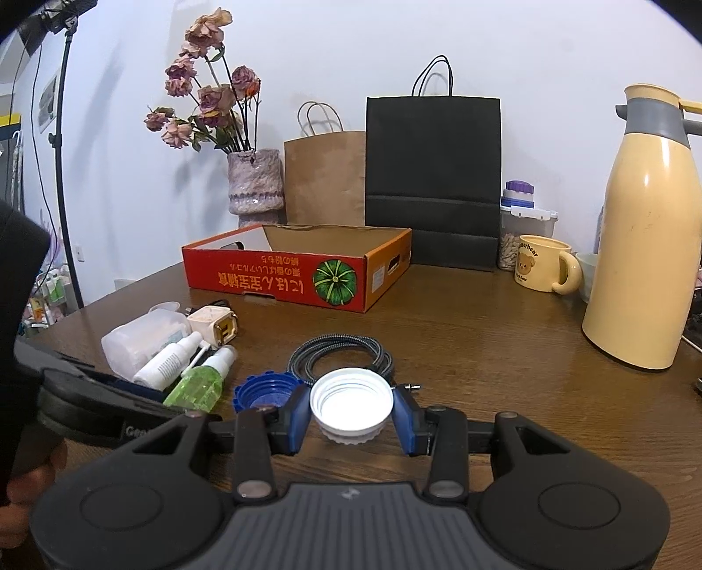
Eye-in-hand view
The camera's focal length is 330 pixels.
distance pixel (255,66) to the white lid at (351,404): 0.906 meters
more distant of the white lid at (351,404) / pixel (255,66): pixel (255,66)
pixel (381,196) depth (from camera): 0.595 meters
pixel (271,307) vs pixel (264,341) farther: pixel (271,307)
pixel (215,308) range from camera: 0.346 meters
